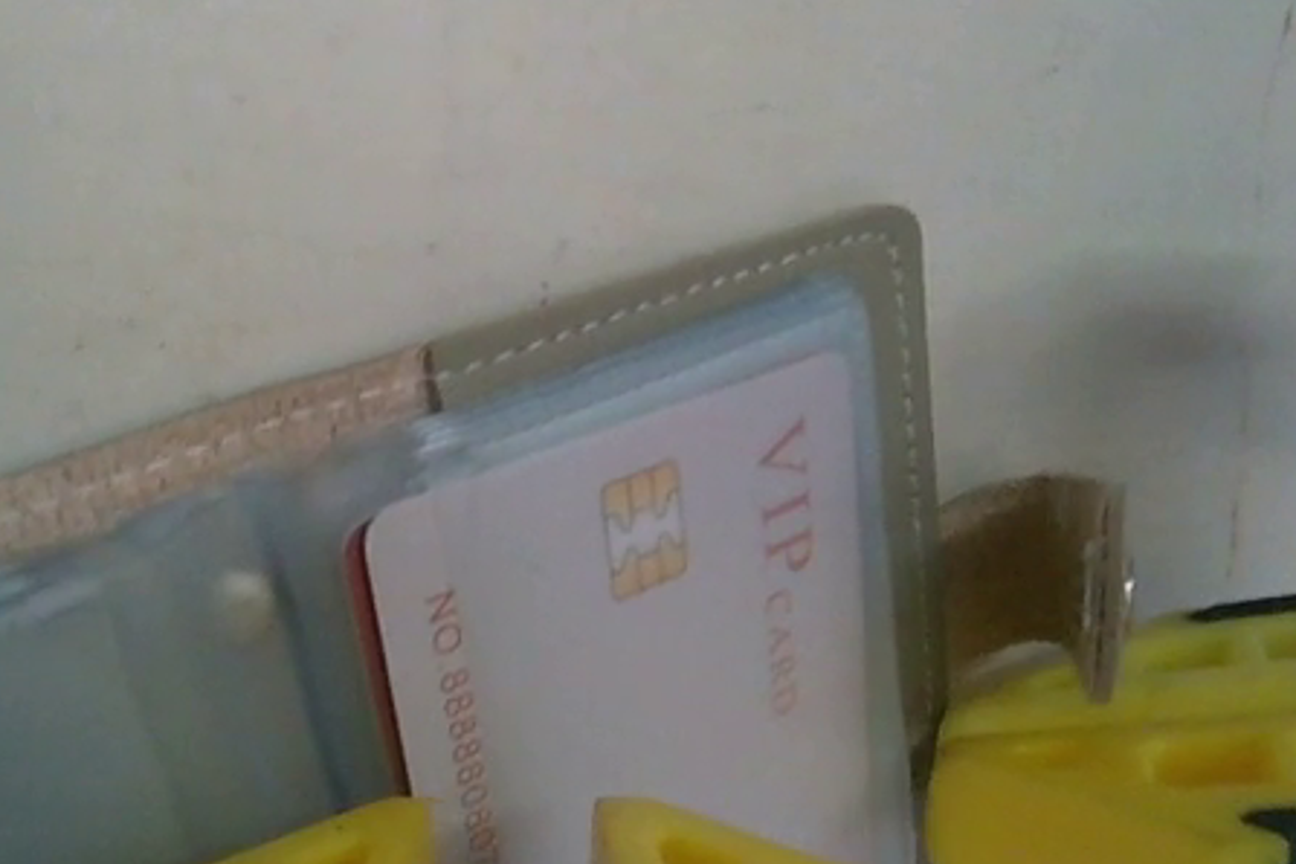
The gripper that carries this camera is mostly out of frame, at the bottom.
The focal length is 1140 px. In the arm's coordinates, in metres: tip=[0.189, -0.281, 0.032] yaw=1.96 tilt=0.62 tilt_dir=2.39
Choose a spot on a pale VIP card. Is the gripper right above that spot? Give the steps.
Pale VIP card: at (619, 613)
Where the gripper would land: (465, 813)
Gap right in the image ≈ 0.017 m
Gap up in the image ≈ 0.015 m
Image right, in the arm's axes = (cos(yaw), sin(yaw)) = (cos(1.96), sin(1.96)) = (-0.379, 0.925)
Image up, in the arm's axes = (-sin(yaw), cos(yaw)) = (-0.925, -0.379)
Move = gap right * image right + gap up * image up = 0.017 * (-0.379, 0.925) + 0.015 * (-0.925, -0.379) = (-0.020, 0.010) m
Goal = tip + move = (0.189, -0.281) + (-0.020, 0.010) = (0.169, -0.271) m
Distance to move = sqrt((-0.020)^2 + 0.010^2) = 0.022 m
Lined up (within 0.02 m)? 0.022 >= 0.02, so no
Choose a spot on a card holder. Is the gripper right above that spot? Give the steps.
Card holder: at (71, 679)
Where the gripper would land: (465, 813)
Gap right in the image ≈ -0.030 m
Gap up in the image ≈ 0.018 m
Image right, in the arm's axes = (cos(yaw), sin(yaw)) = (cos(1.96), sin(1.96)) = (-0.379, 0.925)
Image up, in the arm's axes = (-sin(yaw), cos(yaw)) = (-0.925, -0.379)
Move = gap right * image right + gap up * image up = -0.030 * (-0.379, 0.925) + 0.018 * (-0.925, -0.379) = (-0.005, -0.035) m
Goal = tip + move = (0.189, -0.281) + (-0.005, -0.035) = (0.184, -0.316) m
Distance to move = sqrt((-0.005)^2 + (-0.035)^2) = 0.035 m
Lined up (within 0.02 m)? 0.035 >= 0.02, so no
